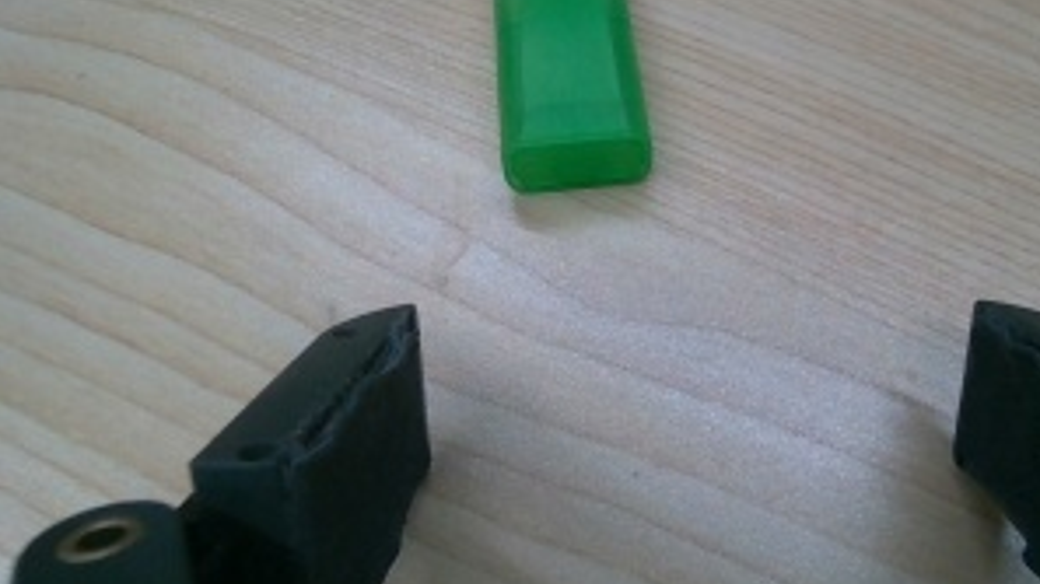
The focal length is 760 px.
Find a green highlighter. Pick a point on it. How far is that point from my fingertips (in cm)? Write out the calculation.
Where the fingertips would meet: pixel (685, 337), depth ≈ 11.2 cm
Green highlighter: pixel (572, 110), depth ≈ 12.1 cm
Forward = object depth − fingertip depth = 12.1 − 11.2 = 0.9 cm
Right of the fingertips ≈ -1.7 cm
Down from the fingertips ≈ -3.6 cm
Straight-line distance = √(forward² + right² + down²) = √(0.9² + (-1.7)² + (-3.6)²) = 4.1 cm
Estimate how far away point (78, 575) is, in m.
0.053
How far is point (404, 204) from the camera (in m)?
0.129
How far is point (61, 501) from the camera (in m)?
0.105
